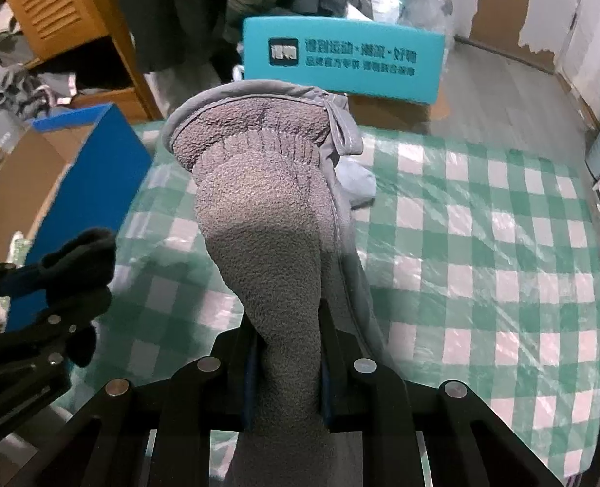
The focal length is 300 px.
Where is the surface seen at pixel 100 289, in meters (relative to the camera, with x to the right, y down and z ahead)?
(-0.118, 0.028, 0.149)

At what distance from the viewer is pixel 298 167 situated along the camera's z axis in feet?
0.400

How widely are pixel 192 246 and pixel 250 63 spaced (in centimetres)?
35.3

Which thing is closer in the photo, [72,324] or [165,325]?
[72,324]

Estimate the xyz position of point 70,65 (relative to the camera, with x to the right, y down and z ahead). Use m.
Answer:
(-0.865, -0.671, 0.738)

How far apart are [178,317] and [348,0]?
0.522 meters

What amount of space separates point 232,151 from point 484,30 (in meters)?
1.691

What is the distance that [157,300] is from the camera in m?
0.276

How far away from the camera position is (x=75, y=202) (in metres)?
0.239

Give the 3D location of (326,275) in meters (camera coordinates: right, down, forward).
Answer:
(0.011, 0.013, 0.125)

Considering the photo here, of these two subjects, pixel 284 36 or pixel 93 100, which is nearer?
pixel 284 36

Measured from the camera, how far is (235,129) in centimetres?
11.3

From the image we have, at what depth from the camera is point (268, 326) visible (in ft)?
0.315

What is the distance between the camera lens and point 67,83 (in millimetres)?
724

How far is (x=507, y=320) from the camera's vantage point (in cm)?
25.1

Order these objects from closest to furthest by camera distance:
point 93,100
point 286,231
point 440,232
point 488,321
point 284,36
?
point 286,231 → point 488,321 → point 440,232 → point 284,36 → point 93,100

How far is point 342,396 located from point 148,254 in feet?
0.933

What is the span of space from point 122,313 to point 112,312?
0.046ft

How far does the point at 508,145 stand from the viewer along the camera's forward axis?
0.811 m

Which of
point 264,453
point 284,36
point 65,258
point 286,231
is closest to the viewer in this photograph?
point 264,453

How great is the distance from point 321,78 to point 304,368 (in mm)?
487

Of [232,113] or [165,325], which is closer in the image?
[232,113]

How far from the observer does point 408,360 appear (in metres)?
0.250
